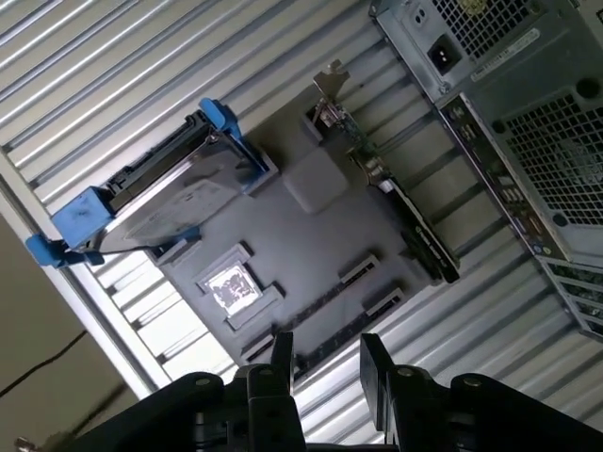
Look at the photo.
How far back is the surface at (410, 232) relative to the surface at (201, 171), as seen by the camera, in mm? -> 61 mm
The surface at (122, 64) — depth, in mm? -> 331 mm
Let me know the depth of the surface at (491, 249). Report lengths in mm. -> 341 mm
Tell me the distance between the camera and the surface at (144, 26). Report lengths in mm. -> 329 mm
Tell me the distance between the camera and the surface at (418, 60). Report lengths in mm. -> 322 mm
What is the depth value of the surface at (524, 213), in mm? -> 299 mm
